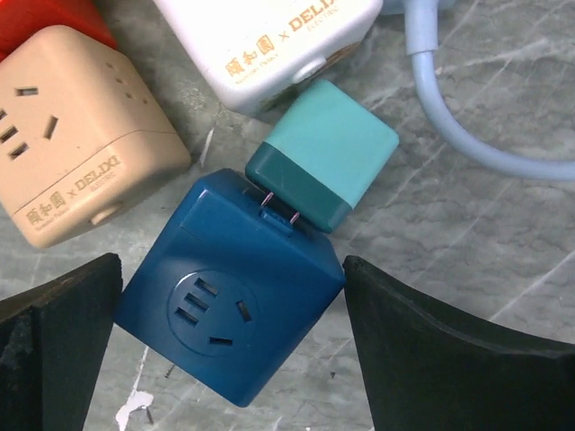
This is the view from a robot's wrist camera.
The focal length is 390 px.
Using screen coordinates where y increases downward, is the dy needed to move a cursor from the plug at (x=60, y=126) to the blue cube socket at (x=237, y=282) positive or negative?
positive
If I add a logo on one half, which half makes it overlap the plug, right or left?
left
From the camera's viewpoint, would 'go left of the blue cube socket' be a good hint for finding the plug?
yes
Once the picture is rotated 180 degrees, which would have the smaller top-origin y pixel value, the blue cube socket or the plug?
the blue cube socket
